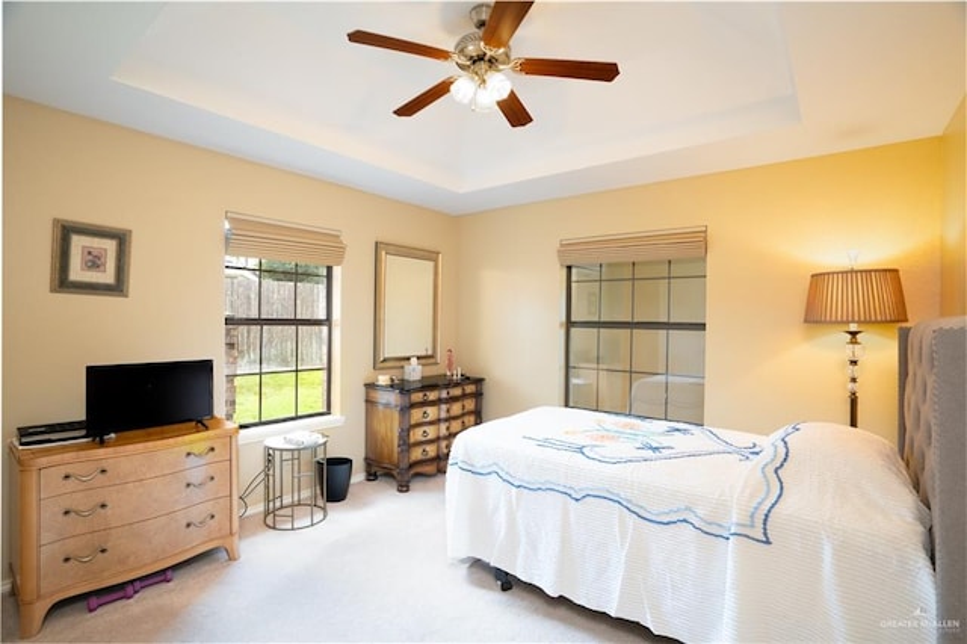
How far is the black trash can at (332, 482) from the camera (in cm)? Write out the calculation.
Opposite edges: (334, 456), (334, 503)
Actual size: about 34.6 cm
Size in pixels = 503 - 456 = 47 px
Focal length: about 480 px
Distance = focal length * actual size / size in pixels = 480 * 34.6 / 47 = 353.4 cm
